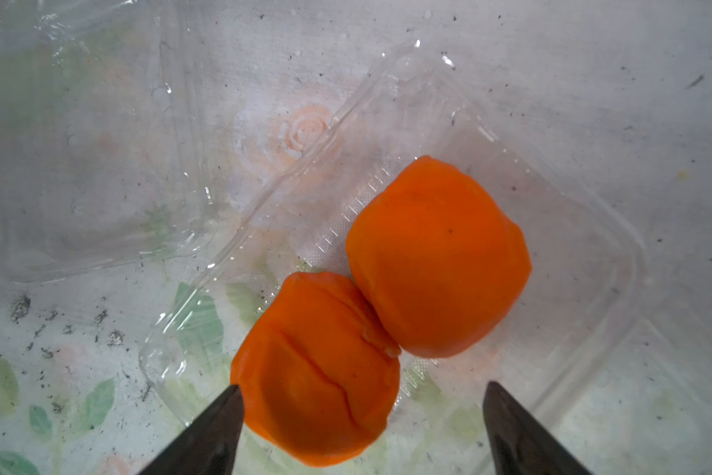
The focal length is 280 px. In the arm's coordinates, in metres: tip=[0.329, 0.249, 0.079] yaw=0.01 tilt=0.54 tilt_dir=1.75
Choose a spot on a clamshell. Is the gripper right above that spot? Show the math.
Clamshell: pixel (609, 252)
Spot straight below the gripper: (368, 370)
Error right in the picture ≈ 0.132 m
Error up in the picture ≈ 0.046 m
Picture right, in the arm's axes = (cos(yaw), sin(yaw)) = (cos(0.01), sin(0.01)) = (1.000, 0.010)
Picture up, in the arm's axes = (-sin(yaw), cos(yaw)) = (-0.010, 1.000)
Move = error right · picture right + error up · picture up = 0.132 · (1.000, 0.010) + 0.046 · (-0.010, 1.000) = (0.132, 0.047) m
Goal = tip + move = (0.329, 0.249) + (0.132, 0.047) = (0.461, 0.296) m
Length of the move = √(0.132² + 0.047²) = 0.140 m
Lined up (within 0.02 m)? 0.140 ≥ 0.02, so no
